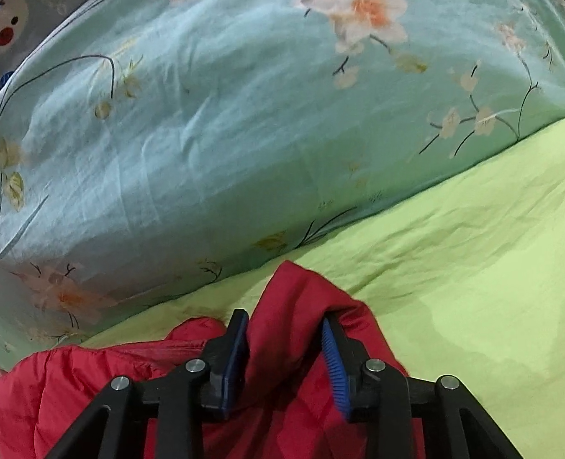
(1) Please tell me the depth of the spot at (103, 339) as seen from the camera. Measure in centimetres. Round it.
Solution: 22 cm, roughly.
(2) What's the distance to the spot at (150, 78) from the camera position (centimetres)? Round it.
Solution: 11 cm or so.
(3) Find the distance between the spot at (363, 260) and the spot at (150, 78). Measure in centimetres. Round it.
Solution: Somewhere around 17 cm.
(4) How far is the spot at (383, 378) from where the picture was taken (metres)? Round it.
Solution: Roughly 0.07 m from the viewpoint.
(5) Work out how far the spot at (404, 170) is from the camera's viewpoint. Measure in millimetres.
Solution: Its depth is about 161 mm.
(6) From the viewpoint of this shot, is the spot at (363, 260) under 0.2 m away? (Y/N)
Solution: Y.
